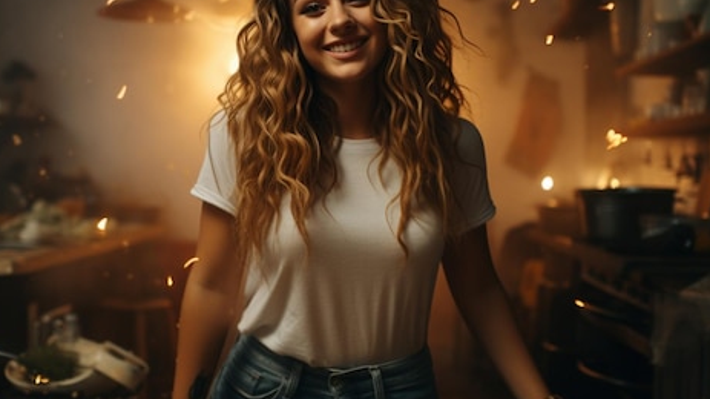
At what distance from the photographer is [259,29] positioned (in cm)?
107

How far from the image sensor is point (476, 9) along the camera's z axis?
1289mm

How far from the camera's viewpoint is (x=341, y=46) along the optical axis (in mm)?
992

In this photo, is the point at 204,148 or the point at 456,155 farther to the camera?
the point at 204,148

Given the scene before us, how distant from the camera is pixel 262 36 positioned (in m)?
1.07

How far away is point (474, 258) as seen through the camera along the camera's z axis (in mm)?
1110

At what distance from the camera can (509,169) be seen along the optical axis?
4.57 feet

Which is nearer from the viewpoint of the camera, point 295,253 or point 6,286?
point 295,253

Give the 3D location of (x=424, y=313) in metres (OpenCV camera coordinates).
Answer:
(0.10, 0.17, 1.08)

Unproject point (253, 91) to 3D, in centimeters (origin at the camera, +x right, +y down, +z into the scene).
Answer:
(-15, -16, 108)

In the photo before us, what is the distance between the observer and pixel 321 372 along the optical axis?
3.42 feet

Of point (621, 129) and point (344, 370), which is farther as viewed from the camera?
point (621, 129)

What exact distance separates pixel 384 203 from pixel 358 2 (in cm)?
27

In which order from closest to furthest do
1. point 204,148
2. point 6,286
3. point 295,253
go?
1. point 295,253
2. point 204,148
3. point 6,286

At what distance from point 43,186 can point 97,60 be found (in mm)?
343

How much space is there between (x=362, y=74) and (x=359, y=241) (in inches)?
9.0

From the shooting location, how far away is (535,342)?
1671mm

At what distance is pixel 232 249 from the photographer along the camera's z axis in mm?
1045

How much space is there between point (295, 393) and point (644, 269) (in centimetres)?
104

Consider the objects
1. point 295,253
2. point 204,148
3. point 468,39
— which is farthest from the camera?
point 204,148

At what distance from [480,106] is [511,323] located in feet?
1.34

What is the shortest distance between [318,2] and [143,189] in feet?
2.37

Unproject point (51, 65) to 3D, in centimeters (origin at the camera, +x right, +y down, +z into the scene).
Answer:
(-66, -29, 159)
